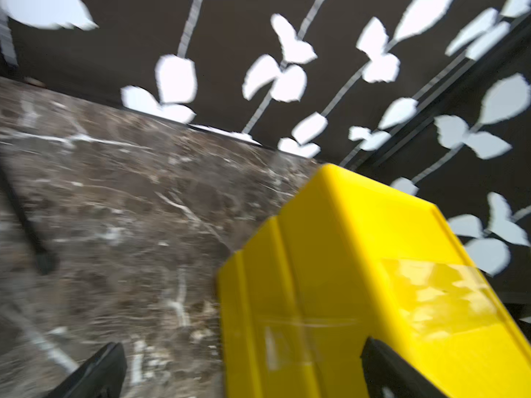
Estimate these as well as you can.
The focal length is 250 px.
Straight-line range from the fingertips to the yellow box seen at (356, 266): eleven centimetres.
